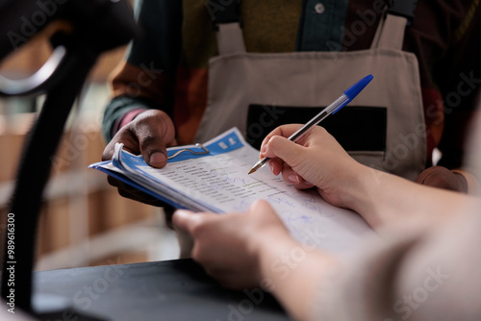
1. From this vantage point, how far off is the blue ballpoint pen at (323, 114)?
60.7 cm.
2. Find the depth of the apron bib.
74.8 cm.
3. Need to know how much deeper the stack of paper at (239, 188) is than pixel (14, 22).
16.8 cm.
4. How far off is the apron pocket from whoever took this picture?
74.0 cm.
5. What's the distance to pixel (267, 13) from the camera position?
75.8 cm.
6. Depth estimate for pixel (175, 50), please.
82.7 cm.
